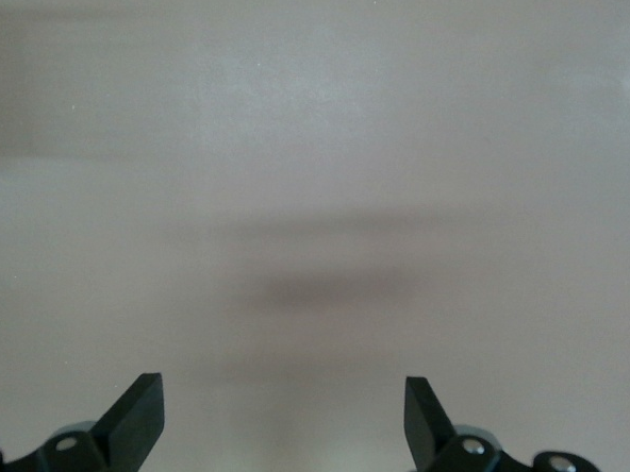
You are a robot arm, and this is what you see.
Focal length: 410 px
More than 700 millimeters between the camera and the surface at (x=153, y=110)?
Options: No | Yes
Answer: No
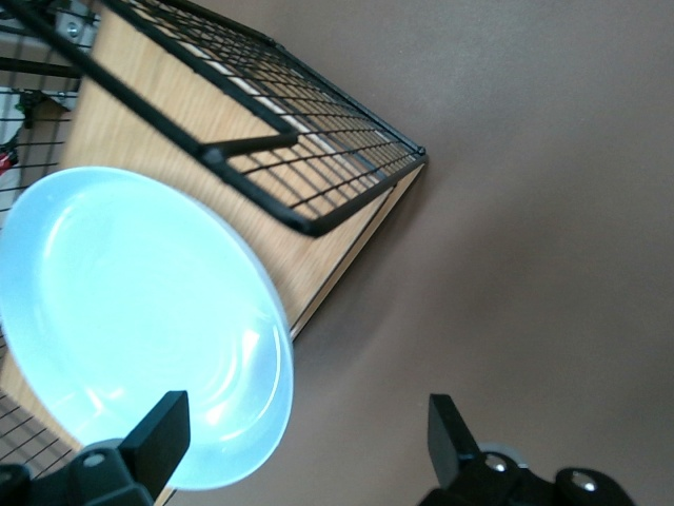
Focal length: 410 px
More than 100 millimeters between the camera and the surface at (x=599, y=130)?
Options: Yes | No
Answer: Yes
